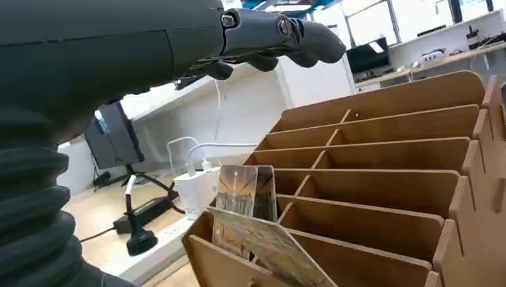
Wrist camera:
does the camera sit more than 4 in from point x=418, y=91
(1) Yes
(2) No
1
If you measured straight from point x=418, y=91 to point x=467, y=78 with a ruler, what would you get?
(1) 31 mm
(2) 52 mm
1
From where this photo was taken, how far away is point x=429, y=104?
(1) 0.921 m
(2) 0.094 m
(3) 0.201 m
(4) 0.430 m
3
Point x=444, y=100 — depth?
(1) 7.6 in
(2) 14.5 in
1
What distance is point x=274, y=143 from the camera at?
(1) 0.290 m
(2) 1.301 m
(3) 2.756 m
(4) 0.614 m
1
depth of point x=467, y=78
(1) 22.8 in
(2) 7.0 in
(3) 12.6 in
2
